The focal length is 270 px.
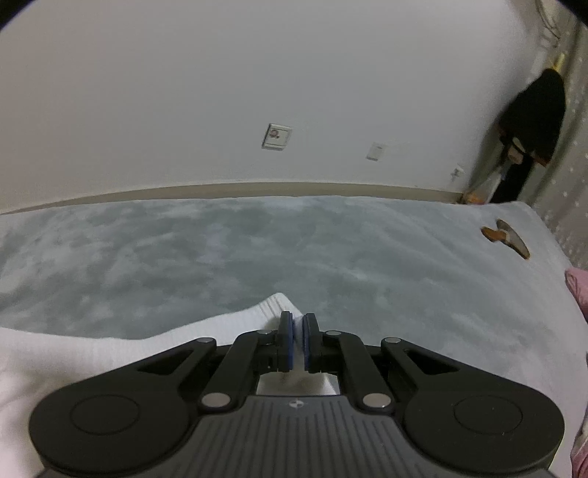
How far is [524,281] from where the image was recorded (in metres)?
0.38

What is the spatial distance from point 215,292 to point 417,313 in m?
0.17

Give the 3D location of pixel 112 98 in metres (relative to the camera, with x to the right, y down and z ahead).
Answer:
(-0.507, -0.429, 0.539)

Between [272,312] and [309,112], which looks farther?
[309,112]

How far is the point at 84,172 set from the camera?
63.0cm

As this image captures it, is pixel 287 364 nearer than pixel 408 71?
Yes

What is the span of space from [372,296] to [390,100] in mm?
1126

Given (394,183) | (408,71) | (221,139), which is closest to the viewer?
(221,139)

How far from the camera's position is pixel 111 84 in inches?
19.98

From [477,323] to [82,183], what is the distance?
3.292ft

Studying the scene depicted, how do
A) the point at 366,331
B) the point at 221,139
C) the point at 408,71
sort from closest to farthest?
the point at 366,331, the point at 221,139, the point at 408,71

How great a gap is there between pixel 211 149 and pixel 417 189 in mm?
1315

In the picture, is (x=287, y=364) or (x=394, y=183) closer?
(x=287, y=364)

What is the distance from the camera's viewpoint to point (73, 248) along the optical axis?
14.6 centimetres

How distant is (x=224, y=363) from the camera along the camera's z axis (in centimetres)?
7.3

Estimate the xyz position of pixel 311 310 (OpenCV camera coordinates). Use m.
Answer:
(0.011, 0.039, 0.186)

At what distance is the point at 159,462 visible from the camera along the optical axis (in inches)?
1.25

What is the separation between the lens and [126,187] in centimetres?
75.2

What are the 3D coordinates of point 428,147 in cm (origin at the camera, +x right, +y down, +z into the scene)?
(77.3, -61.5, 136.9)

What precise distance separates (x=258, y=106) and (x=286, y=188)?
380 millimetres

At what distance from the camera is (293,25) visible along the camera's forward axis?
0.63 meters

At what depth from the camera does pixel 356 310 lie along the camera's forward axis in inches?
7.80

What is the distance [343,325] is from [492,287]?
26.8 cm
